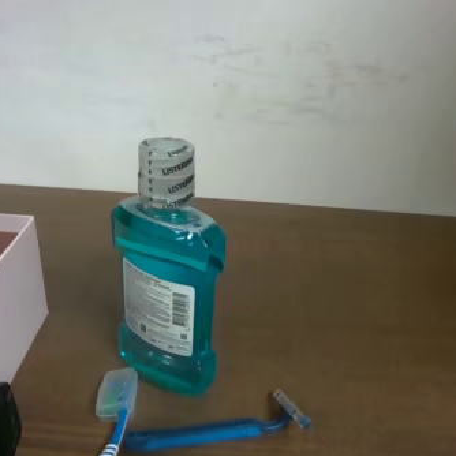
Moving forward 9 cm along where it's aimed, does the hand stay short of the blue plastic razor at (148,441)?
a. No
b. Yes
b
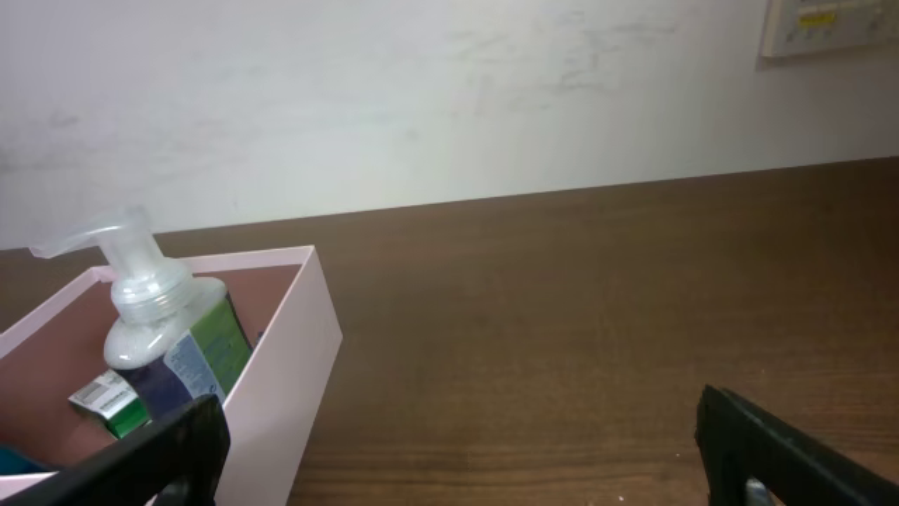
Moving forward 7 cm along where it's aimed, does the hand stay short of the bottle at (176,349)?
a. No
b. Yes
b
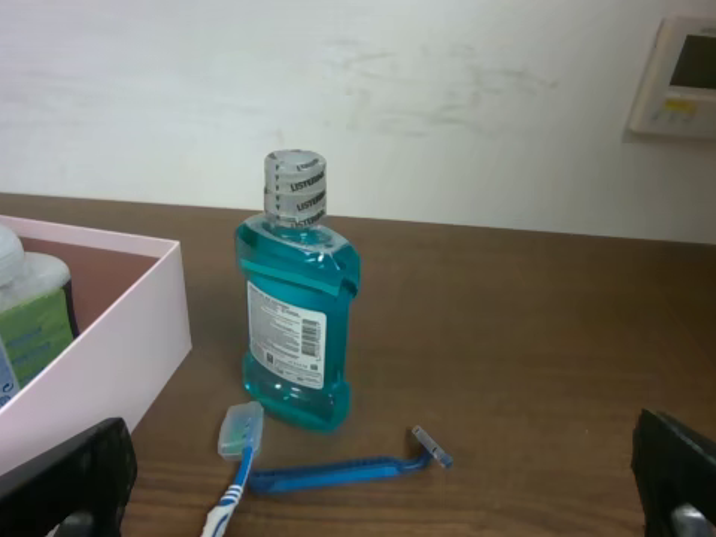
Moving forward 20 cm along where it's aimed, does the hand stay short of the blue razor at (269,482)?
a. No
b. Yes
a
